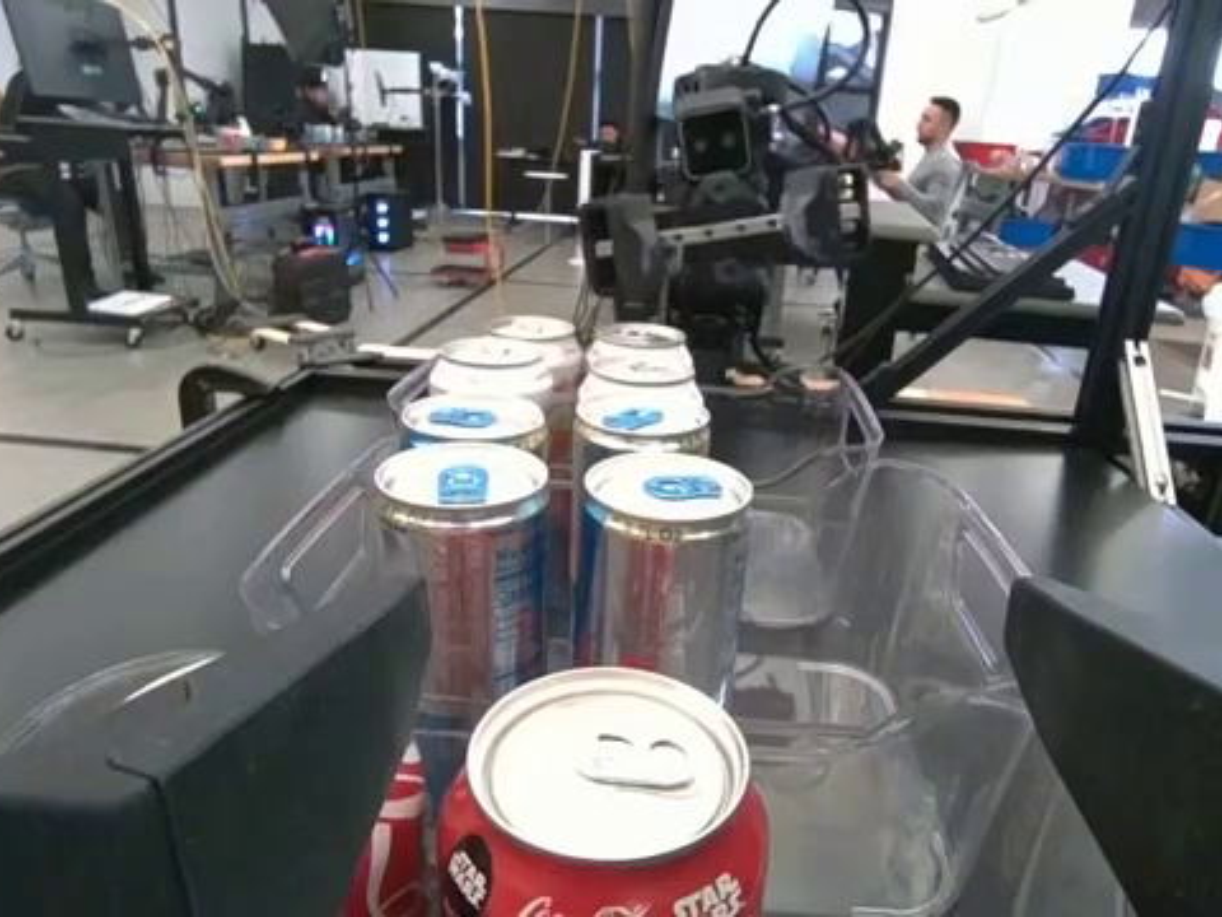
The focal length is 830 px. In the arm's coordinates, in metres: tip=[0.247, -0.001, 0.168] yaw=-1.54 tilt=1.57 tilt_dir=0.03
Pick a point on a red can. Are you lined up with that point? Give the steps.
Red can: at (607, 813)
Spot straight below the gripper: below the picture
Gap right in the picture ~ -0.017 m
Gap up in the picture ~ 0.019 m
Picture right, in the arm's axes = (cos(yaw), sin(yaw)) = (cos(-1.54), sin(-1.54)) = (0.031, -1.000)
Picture up, in the arm's axes = (-sin(yaw), cos(yaw)) = (1.000, 0.031)
Move = gap right * picture right + gap up * picture up = -0.017 * (0.031, -1.000) + 0.019 * (1.000, 0.031) = (0.018, 0.018) m
Target = tip + move = (0.247, -0.001) + (0.018, 0.018) = (0.265, 0.017) m
Distance to move = sqrt(0.018**2 + 0.018**2) = 0.025 m
Lined up (within 0.02 m)? 0.025 >= 0.02, so no
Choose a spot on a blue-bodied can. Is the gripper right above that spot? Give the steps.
Blue-bodied can: at (668, 500)
Spot straight below the gripper: below the picture
Gap right in the picture ~ -0.007 m
Gap up in the picture ~ 0.128 m
Picture right, in the arm's axes = (cos(yaw), sin(yaw)) = (cos(-1.54), sin(-1.54)) = (0.031, -1.000)
Picture up, in the arm's axes = (-sin(yaw), cos(yaw)) = (1.000, 0.031)
Move = gap right * picture right + gap up * picture up = -0.007 * (0.031, -1.000) + 0.128 * (1.000, 0.031) = (0.128, 0.011) m
Target = tip + move = (0.247, -0.001) + (0.128, 0.011) = (0.375, 0.010) m
Distance to move = sqrt(0.128**2 + 0.011**2) = 0.128 m
Lined up (within 0.02 m)? 0.128 >= 0.02, so no
